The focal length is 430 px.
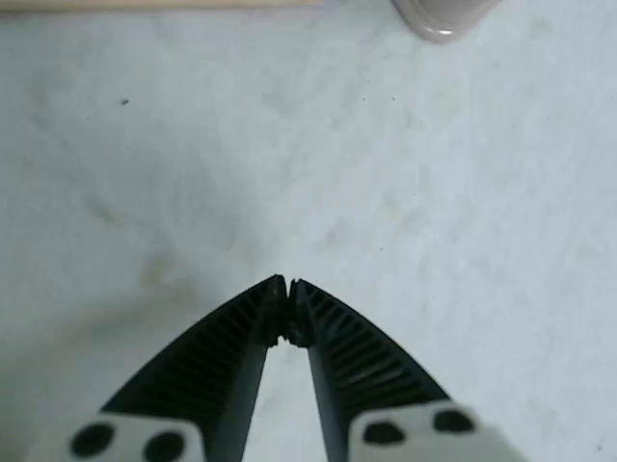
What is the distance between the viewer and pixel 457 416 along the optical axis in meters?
0.080

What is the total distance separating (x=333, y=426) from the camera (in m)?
0.089

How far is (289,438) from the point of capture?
0.170 metres

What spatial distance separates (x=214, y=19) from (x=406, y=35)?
85 mm

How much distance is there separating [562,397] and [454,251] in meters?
0.107

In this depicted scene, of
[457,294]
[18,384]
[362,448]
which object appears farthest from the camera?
[457,294]

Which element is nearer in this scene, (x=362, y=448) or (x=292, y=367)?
(x=362, y=448)

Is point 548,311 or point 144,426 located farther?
point 548,311

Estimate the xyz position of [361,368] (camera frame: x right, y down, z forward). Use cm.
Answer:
(0.9, 3.0, 9.5)

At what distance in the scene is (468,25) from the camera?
20.4 centimetres

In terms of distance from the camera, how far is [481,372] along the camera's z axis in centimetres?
20.9

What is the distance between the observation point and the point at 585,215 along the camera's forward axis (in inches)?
9.46

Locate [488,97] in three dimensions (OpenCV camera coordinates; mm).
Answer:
(83, -66, 213)

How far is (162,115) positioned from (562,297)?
215 mm

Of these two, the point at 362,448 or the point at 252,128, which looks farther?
the point at 252,128

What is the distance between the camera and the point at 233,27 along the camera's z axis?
16.9 centimetres

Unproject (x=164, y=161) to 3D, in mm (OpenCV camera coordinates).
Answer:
(-56, -26, 159)

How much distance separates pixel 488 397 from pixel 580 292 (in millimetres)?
81

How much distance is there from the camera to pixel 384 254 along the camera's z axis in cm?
19.0

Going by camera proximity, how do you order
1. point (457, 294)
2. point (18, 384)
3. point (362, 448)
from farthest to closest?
point (457, 294), point (18, 384), point (362, 448)

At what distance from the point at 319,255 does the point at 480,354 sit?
96mm

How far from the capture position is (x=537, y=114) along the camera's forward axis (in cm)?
22.7

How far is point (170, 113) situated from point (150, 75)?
15 millimetres
